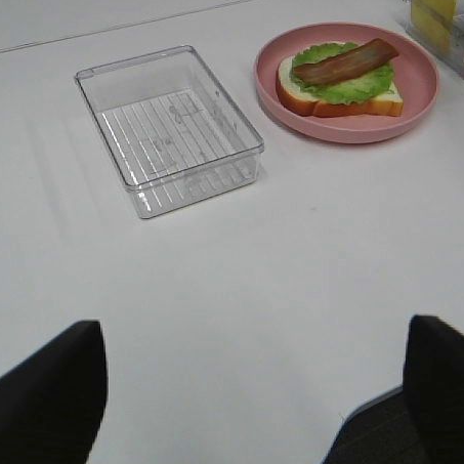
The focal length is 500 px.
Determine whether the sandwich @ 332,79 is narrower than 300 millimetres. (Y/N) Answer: Y
